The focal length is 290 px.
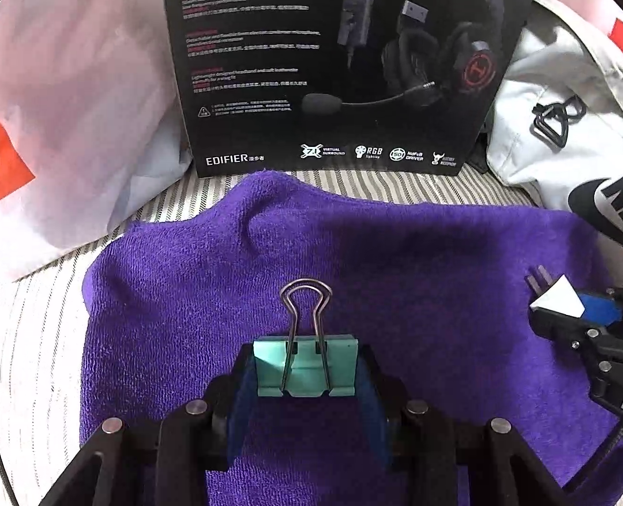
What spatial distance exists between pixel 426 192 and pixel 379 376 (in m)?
0.158

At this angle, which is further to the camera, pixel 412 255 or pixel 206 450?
pixel 412 255

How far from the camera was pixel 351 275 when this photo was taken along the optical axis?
0.467 feet

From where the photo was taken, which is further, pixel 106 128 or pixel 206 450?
pixel 106 128

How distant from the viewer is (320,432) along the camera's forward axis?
0.104 meters

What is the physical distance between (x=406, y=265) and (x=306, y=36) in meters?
0.134

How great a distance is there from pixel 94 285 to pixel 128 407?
56 mm

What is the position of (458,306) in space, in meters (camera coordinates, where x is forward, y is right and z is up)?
(0.141, 0.081, -0.028)

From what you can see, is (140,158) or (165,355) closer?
(165,355)

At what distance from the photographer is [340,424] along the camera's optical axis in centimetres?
10.6

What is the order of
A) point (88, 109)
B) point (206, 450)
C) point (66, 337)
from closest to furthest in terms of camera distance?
point (206, 450) < point (88, 109) < point (66, 337)

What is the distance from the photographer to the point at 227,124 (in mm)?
160

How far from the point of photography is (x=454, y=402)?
11.3 cm

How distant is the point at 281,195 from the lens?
13.6cm

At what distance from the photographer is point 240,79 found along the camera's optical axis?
0.137m

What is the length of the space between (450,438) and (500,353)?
10.0cm

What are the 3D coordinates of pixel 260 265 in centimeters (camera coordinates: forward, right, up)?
(12.6, -2.3, -0.6)

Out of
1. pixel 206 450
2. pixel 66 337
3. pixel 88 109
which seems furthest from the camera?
pixel 66 337

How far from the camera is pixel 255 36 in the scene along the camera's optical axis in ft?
0.382

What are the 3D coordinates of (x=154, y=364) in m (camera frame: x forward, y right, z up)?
(0.106, -0.069, -0.048)

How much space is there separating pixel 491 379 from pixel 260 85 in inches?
8.00

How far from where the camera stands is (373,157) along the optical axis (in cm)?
19.8

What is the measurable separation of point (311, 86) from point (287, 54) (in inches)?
0.97
